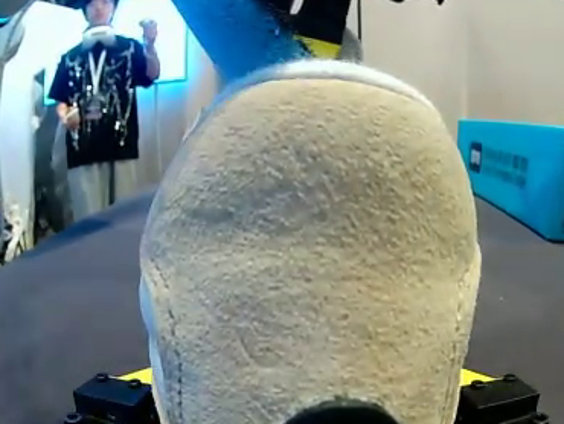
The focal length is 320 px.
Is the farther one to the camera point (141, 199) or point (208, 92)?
point (208, 92)

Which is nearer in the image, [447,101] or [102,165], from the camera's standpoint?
[102,165]

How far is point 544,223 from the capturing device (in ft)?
0.987

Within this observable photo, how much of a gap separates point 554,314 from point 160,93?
85.19 inches

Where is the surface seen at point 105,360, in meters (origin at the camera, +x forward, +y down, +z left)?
(0.147, 0.080, 0.101)

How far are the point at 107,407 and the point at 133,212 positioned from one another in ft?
1.368

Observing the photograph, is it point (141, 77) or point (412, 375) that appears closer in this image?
point (412, 375)

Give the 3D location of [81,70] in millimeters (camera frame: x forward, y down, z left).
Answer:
(1144, -654, 908)

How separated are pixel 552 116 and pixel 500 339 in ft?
6.337

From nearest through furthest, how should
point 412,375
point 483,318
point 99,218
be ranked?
point 412,375 < point 483,318 < point 99,218

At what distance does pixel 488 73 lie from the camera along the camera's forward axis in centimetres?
142.2

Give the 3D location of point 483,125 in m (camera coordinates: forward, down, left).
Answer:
(0.476, -0.163, -0.353)

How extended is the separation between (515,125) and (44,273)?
616mm

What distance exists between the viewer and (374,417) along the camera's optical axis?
0.151ft

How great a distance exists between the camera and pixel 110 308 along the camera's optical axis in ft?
0.653

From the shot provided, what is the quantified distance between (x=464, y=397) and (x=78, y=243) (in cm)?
39.2

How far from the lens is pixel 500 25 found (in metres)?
1.292

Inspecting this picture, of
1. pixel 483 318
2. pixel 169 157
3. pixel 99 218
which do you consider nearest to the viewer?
pixel 483 318

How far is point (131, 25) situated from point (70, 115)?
92.3 centimetres

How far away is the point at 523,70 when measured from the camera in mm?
1315

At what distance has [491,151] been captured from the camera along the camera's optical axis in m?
0.451

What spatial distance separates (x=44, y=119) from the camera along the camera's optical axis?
205.5cm

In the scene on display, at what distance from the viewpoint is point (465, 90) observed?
1.512 meters
